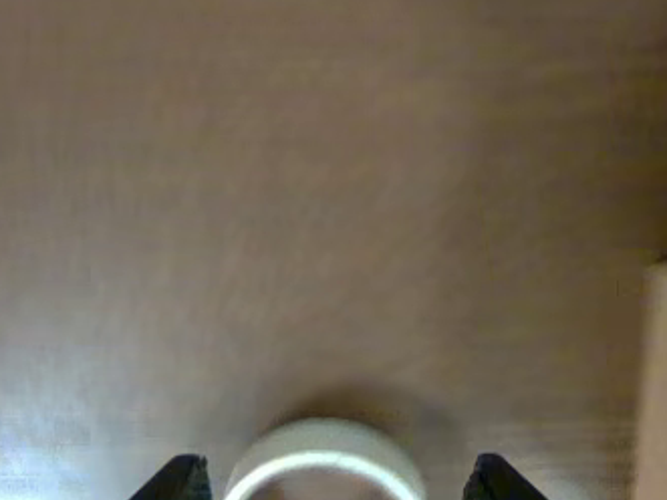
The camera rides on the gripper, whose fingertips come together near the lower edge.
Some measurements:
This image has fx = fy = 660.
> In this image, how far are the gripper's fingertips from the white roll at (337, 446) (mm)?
~175 millimetres
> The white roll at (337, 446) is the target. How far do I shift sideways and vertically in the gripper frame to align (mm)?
left 4 millimetres; down 113 millimetres
